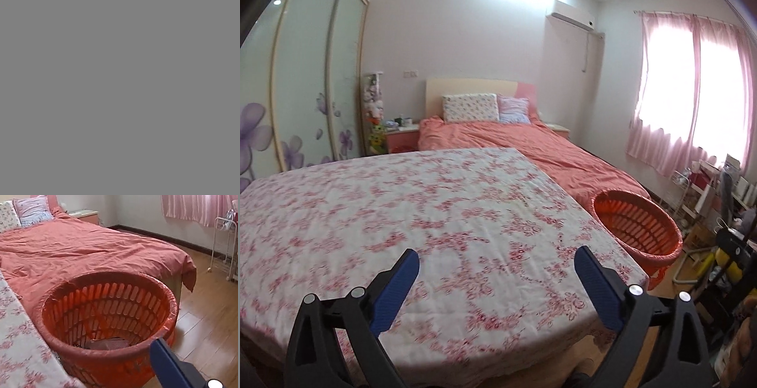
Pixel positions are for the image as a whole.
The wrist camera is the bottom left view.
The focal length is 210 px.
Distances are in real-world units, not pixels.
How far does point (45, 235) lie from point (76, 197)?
1.362m

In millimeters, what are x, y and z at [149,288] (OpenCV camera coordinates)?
(71, -6, 487)

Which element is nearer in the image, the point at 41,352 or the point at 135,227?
the point at 41,352

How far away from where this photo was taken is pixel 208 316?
1480mm

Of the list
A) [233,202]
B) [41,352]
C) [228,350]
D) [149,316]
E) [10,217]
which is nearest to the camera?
[41,352]

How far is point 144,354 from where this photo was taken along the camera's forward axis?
0.311 meters

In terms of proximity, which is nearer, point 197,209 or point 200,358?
point 200,358

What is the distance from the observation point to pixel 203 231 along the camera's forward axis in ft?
7.864

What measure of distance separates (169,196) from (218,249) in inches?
36.55

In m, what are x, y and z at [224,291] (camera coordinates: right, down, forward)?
(0.983, 0.002, 1.756)

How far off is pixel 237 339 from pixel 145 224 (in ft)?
7.456

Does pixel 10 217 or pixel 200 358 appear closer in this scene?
pixel 200 358

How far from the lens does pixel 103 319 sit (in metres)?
0.574

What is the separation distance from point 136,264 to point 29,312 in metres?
0.618

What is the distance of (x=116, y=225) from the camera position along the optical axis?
11.540 feet

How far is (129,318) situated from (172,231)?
2484 mm

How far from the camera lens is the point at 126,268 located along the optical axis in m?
1.091

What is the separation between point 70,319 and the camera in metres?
0.521

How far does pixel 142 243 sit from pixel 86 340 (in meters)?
0.942

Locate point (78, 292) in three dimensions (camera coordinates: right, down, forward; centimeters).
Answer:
(-10.1, 0.3, 51.2)

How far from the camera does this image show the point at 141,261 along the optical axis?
1162 millimetres

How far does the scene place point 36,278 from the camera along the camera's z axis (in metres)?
1.044

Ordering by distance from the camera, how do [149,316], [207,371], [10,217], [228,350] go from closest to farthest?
[149,316] → [207,371] → [228,350] → [10,217]
